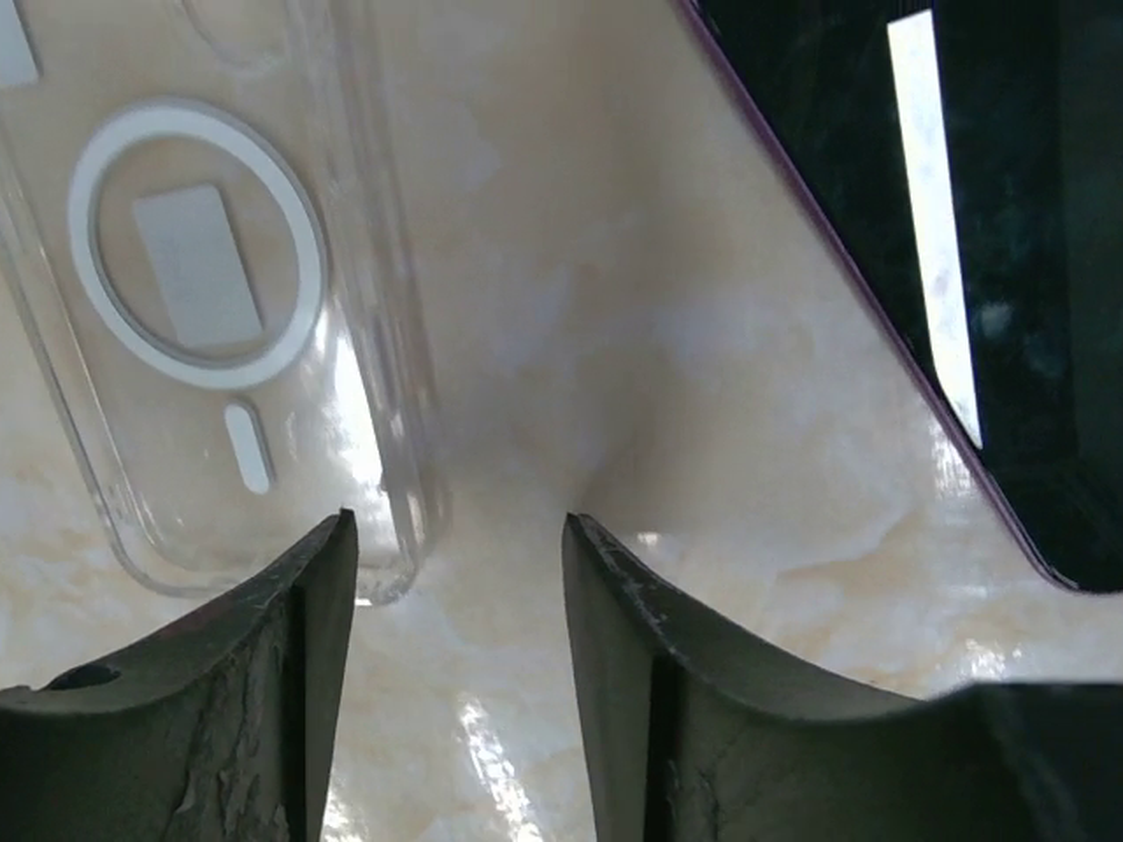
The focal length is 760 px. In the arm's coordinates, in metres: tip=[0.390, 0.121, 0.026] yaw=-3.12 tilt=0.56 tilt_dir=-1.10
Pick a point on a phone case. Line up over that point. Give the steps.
Phone case: at (197, 262)
Where the gripper would land: (472, 507)
Gap right in the image ≈ -0.055 m
Gap up in the image ≈ 0.048 m
Image right, in the arm's axes = (cos(yaw), sin(yaw)) = (cos(-3.12), sin(-3.12)) = (-1.000, -0.022)
Image up, in the arm's axes = (-sin(yaw), cos(yaw)) = (0.022, -1.000)
Move = gap right * image right + gap up * image up = -0.055 * (-1.000, -0.022) + 0.048 * (0.022, -1.000) = (0.056, -0.047) m
Goal = tip + move = (0.390, 0.121) + (0.056, -0.047) = (0.446, 0.074) m
Distance to move = sqrt(0.056^2 + (-0.047)^2) = 0.073 m
Lined up before moving (within 0.02 m)? 0.073 >= 0.02, so no
